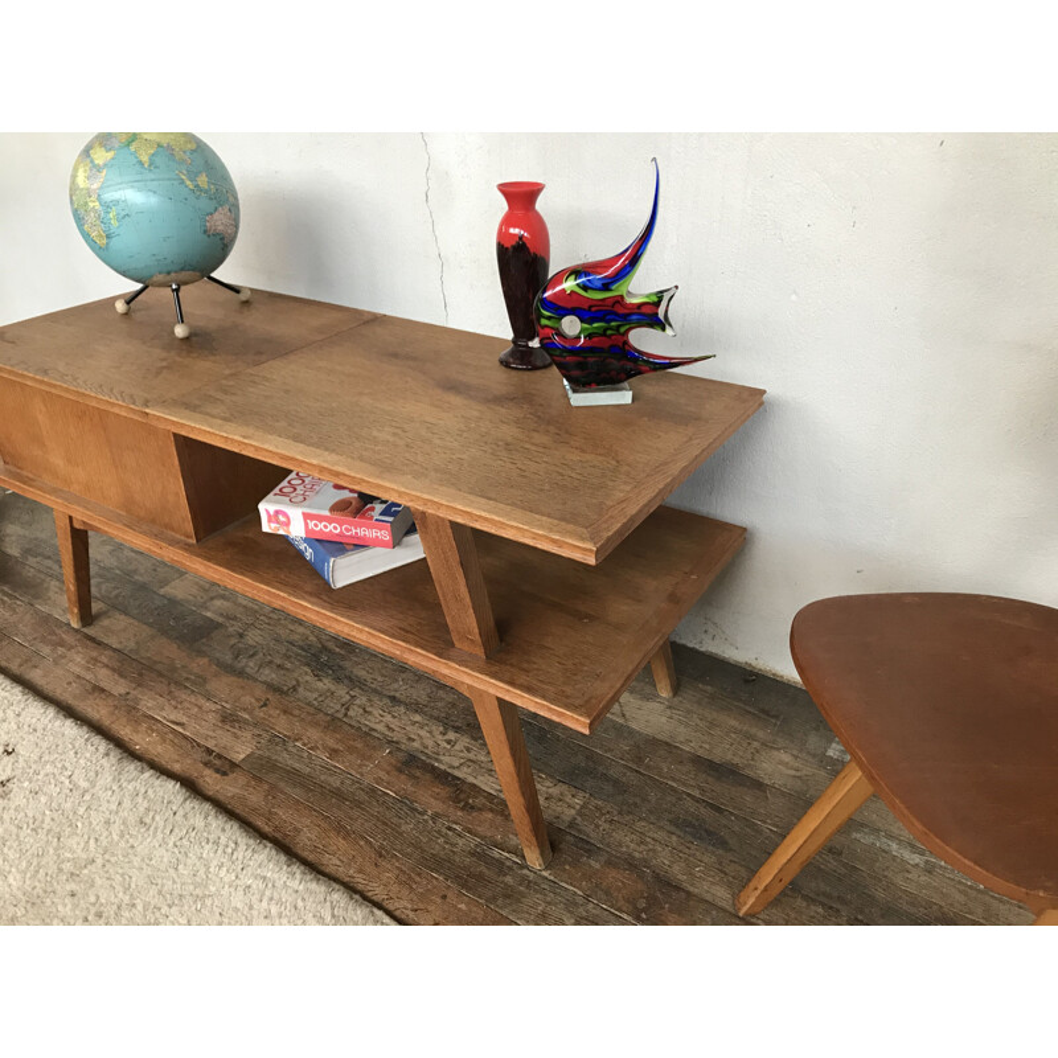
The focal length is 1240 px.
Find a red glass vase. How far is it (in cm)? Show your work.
Location: (523, 270)
Opposite edges: (521, 180), (524, 369)
Apparent size = sqrt((524 - 521)^2 + (369 - 180)^2) = 189 px
Actual size: about 23.7 cm
Distance from the camera = focal length * actual size / apparent size = 1240 * 23.7 / 189 = 155.5 cm
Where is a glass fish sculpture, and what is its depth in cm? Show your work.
Location: (605, 318)
Opposite edges: (575, 386), (655, 159)
Apparent size = sqrt((655 - 575)^2 + (386 - 159)^2) = 241 px
Actual size: about 28.6 cm
Distance from the camera = focal length * actual size / apparent size = 1240 * 28.6 / 241 = 147.2 cm
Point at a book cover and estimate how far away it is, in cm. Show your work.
Location: (332, 513)
Opposite edges: (261, 501), (410, 524)
Apparent size = sqrt((410 - 261)^2 + (524 - 501)^2) = 151 px
Actual size: about 19.8 cm
Distance from the camera = focal length * actual size / apparent size = 1240 * 19.8 / 151 = 162.6 cm
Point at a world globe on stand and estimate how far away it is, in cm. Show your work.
Location: (155, 209)
Opposite edges: (97, 135), (242, 299)
Apparent size = sqrt((242 - 97)^2 + (299 - 135)^2) = 219 px
Actual size: about 29.4 cm
Distance from the camera = focal length * actual size / apparent size = 1240 * 29.4 / 219 = 166.5 cm
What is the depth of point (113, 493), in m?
1.748
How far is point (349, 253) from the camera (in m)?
1.958
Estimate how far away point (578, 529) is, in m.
1.288
